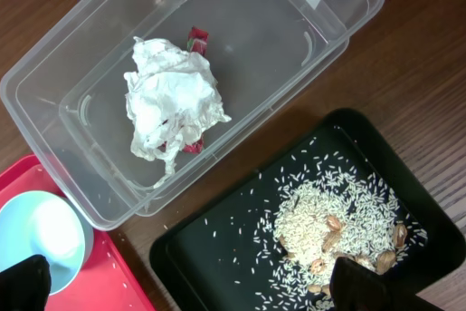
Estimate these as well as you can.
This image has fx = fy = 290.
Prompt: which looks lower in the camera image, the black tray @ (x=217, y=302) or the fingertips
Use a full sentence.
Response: In the camera image, the black tray @ (x=217, y=302) appears lower than the fingertips.

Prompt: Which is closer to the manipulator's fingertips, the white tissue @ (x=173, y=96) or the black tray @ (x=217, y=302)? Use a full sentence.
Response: Relative to the fingertips, the closer of the white tissue @ (x=173, y=96) and the black tray @ (x=217, y=302) is the white tissue.

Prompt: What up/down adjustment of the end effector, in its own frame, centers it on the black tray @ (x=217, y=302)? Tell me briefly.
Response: Move 22.2 cm down.

